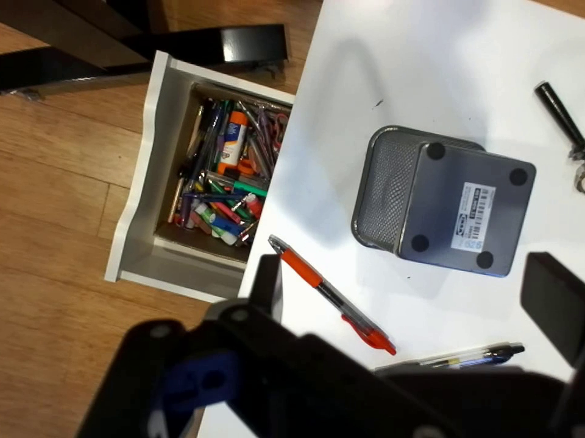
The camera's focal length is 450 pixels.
Could you estimate how far pixel (165, 301) is from the camera?
A) 118.5 cm
B) 206.6 cm
Answer:
A
Give the depth of pixel (404, 246) relative to the camera.
A) 25.1 cm
B) 99.6 cm
C) 62.9 cm
D) 39.7 cm
Answer:
A
What's the camera depth reading for pixel (253, 215)?
A) 117.1 cm
B) 71.2 cm
C) 43.3 cm
D) 192.6 cm
Answer:
B
Where along the depth axis is pixel (19, 95), counting from the camera?
A) 111.0 cm
B) 65.3 cm
Answer:
A
How far does pixel (467, 82) lie from the point of view of this shot?
A) 34.1 cm
B) 19.7 cm
Answer:
A
From the camera, how far is pixel (73, 72)?
A) 96.5 cm
B) 297.4 cm
C) 169.4 cm
Answer:
A
What is the distance between the camera and pixel (117, 199)?
A) 34.3 cm
B) 62.8 cm
C) 115.0 cm
Answer:
C
